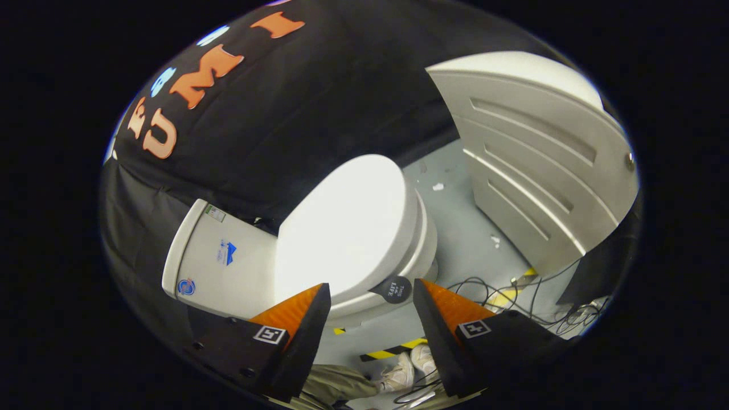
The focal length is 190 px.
Range to the tank near (x=220, y=259), in cm? Answer in a sentence. It's about 39.1 cm away.
In terms of distance from the camera, does the spot at (x=495, y=267) exceed the spot at (x=394, y=121)? Return a boolean. false
Relative to the camera, is the spot at (x=250, y=194) farther off than the spot at (x=239, y=236)? Return a boolean. true
Compared with the spot at (x=487, y=187), is the spot at (x=287, y=118) farther from the camera? Return a boolean. true
Does the spot at (x=465, y=143) sit beyond the 60 cm mark from the camera? Return a boolean. false
Say how far the spot at (x=495, y=267) is from the tank near (x=220, y=259). In cm, please. Tell me briefly. Around 86.9 cm, point to point.
Taking depth into account, what's the distance between the spot at (x=287, y=118) and the spot at (x=487, y=187), in cm? Answer in a sentence. I get 86.8 cm.
